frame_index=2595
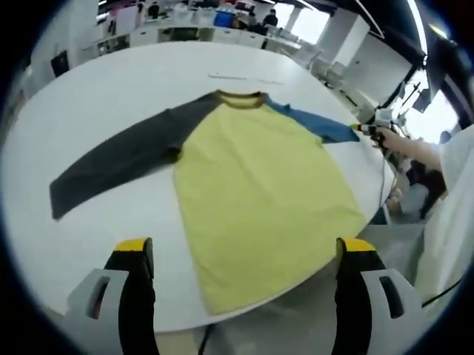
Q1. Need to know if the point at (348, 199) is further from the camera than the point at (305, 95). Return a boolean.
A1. False

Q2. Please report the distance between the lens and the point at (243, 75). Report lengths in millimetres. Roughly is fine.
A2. 499

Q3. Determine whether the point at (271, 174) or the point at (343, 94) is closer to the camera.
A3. point at (271, 174)

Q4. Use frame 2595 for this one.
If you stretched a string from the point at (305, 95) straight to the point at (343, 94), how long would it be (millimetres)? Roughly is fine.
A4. 4984

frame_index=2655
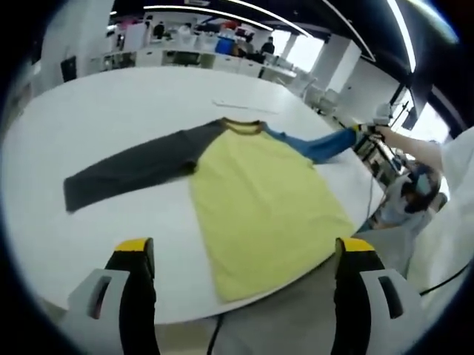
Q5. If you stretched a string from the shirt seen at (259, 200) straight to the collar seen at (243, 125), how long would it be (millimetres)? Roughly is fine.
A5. 264

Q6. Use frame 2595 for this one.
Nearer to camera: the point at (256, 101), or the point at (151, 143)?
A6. point at (151, 143)

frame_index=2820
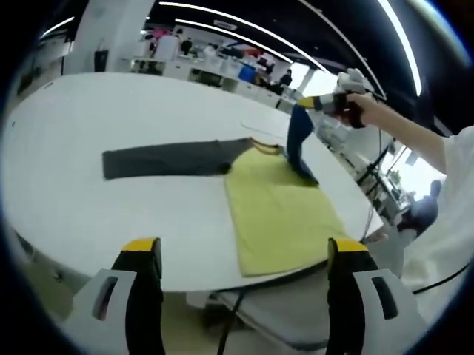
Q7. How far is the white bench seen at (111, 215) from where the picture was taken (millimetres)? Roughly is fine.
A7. 182

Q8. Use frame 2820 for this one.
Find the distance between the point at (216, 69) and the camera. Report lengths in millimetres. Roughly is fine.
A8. 2015

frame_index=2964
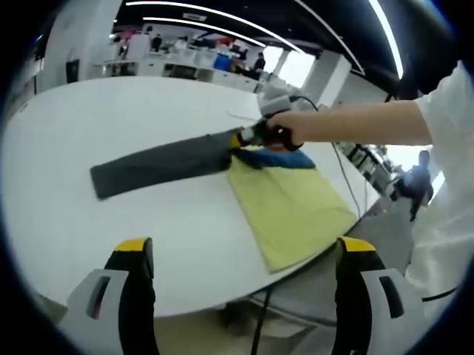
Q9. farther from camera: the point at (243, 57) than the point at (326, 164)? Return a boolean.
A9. True

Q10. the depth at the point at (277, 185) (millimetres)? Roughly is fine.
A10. 375

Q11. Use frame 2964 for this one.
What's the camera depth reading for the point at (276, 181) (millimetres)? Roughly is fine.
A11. 386

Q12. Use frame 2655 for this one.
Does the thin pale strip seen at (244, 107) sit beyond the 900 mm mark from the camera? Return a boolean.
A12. False

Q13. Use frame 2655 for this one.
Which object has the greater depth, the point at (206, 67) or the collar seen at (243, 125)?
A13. point at (206, 67)

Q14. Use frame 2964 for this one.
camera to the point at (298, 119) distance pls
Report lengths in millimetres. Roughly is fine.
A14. 267

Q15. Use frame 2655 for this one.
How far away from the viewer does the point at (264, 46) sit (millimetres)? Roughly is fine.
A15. 3600

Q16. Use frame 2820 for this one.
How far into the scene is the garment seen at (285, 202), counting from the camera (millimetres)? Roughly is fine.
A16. 386

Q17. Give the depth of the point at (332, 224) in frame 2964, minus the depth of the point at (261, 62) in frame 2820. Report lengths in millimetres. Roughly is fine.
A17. -4024

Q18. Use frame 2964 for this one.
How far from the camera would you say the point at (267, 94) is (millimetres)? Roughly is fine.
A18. 292

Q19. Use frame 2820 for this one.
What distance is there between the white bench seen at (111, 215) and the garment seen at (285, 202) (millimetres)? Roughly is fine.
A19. 380

